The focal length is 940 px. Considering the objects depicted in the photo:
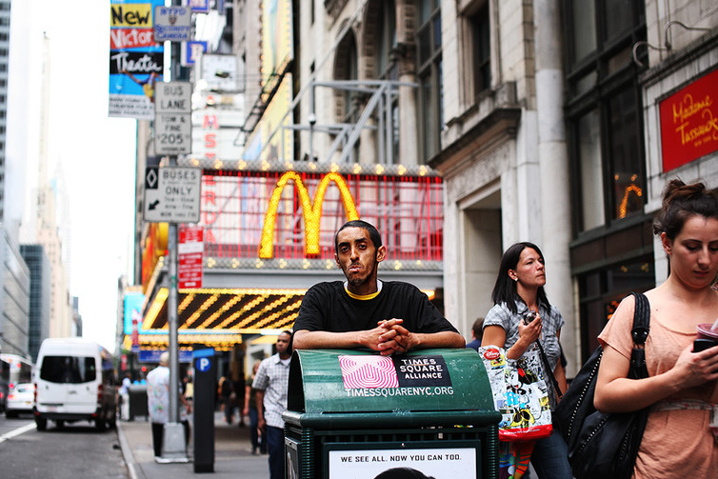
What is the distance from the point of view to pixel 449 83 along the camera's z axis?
19.7 meters

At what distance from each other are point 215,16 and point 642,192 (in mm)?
62801

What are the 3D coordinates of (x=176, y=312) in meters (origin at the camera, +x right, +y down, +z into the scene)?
(-3.04, 1.22, 15.65)

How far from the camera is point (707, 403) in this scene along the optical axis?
3.47 metres

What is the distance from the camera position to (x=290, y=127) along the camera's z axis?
2597 cm

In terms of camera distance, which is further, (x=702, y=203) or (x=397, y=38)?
(x=397, y=38)

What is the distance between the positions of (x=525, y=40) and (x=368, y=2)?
10625 millimetres

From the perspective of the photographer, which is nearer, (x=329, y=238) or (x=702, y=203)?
(x=702, y=203)

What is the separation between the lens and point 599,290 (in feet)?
48.4

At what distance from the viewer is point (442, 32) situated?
20.5 metres

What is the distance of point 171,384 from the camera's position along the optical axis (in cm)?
1532

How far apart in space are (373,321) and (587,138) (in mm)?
11518

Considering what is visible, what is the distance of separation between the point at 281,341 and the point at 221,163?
9409 mm

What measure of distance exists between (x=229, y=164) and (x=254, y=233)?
5.37 feet

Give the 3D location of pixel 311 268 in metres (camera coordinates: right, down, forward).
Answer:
(-0.97, 0.59, 19.26)

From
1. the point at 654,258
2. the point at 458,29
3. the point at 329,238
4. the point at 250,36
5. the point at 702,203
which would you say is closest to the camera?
the point at 702,203

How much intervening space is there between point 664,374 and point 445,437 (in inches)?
39.5

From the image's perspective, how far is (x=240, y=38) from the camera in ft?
186

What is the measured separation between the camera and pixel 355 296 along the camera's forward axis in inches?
189

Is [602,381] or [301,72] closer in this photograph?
[602,381]

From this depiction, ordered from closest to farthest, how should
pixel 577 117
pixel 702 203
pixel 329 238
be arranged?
1. pixel 702 203
2. pixel 577 117
3. pixel 329 238

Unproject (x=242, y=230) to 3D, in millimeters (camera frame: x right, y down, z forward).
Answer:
(-2462, -181, 19814)

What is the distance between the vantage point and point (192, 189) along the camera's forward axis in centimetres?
1558
